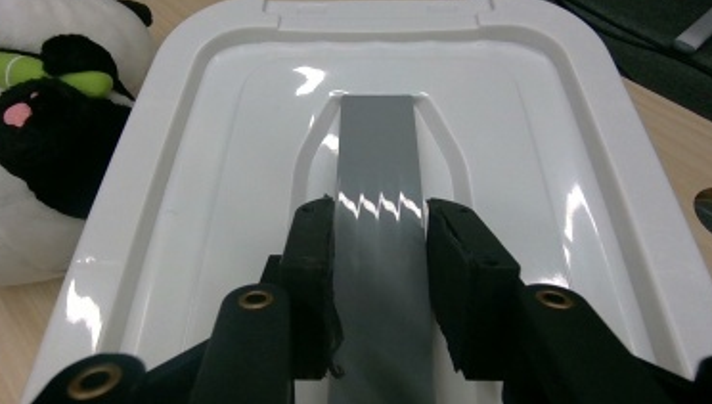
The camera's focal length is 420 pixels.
Check: the spot at pixel (636, 337) nearer than 14 cm to camera?
yes
I'd like to know how much farther the spot at pixel (356, 154) is than the spot at pixel (439, 303) from where the camera is.
4.3 cm
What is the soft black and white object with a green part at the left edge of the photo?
It is a plush toy.
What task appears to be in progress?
Gripping the grey strip on the white lid.
What's the depth to the grey handle strip located at (378, 152)?
13.3 cm
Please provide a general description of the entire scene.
A black two-fingered gripper is positioned over a glossy white plastic lid or container, with a grey strip running between its fingers. A black and white plush toy with a green part lies to the left on a light wooden surface. Dark material and a cable are visible in the upper right corner.
